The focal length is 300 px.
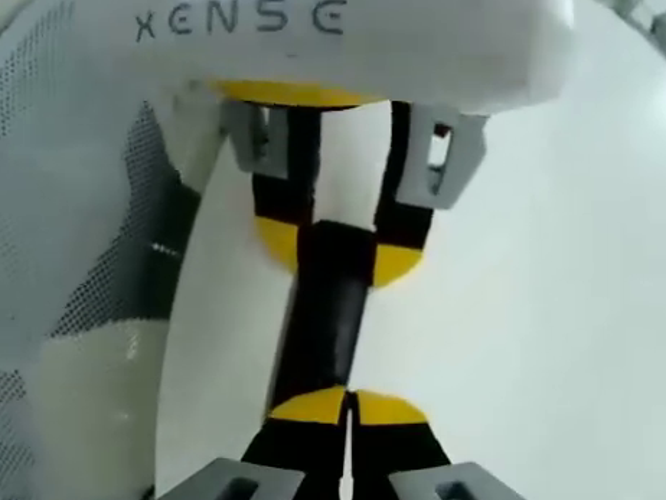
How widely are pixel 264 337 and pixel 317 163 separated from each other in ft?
0.341

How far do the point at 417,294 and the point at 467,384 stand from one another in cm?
6.8

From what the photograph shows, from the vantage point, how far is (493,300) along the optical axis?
0.176 meters

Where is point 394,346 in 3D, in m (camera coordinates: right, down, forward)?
(0.036, 0.057, 0.172)

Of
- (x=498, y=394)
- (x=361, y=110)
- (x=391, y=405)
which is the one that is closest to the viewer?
(x=391, y=405)

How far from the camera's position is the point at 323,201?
18.8 centimetres

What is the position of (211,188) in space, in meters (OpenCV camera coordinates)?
(-0.082, -0.041, 0.191)

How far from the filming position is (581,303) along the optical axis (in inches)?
6.85

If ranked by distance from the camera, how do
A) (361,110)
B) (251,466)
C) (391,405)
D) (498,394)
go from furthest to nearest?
(361,110), (498,394), (391,405), (251,466)

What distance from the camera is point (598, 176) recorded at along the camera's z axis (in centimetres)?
19.5

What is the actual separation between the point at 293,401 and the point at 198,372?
107 mm

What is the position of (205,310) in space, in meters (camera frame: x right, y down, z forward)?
(-0.079, 0.038, 0.175)

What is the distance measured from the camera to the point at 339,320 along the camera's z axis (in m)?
0.165

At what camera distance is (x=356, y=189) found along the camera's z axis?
19.0 centimetres

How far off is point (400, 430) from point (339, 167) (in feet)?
0.520

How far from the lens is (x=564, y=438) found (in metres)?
0.153

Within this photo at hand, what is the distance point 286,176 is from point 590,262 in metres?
0.235

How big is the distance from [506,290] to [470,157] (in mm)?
119

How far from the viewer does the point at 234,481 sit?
5.1cm

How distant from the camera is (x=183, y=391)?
165 millimetres

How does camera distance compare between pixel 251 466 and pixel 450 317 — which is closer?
pixel 251 466

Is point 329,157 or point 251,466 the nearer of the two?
point 251,466

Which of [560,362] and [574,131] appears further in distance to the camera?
[574,131]
